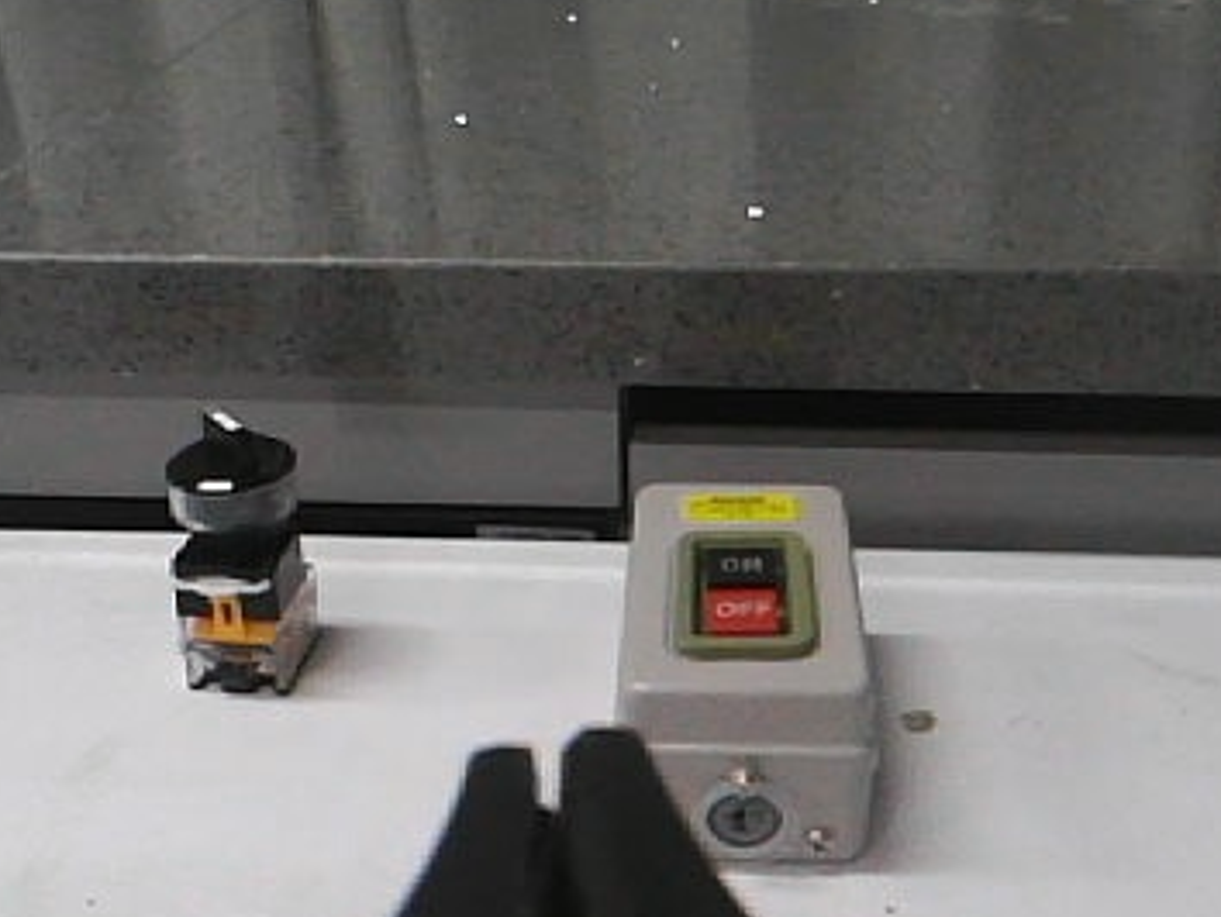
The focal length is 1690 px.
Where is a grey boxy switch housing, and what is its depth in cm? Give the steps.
Pixel: (746, 677)
Opposite edges: (619, 673), (870, 673)
Size in pixels = 870 - 619 = 251 px
Actual size: about 5.6 cm
Distance from the camera = focal length * actual size / size in pixels = 1690 * 5.6 / 251 = 37.7 cm
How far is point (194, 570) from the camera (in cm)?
45.0
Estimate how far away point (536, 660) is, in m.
0.480
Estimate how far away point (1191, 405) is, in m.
0.507
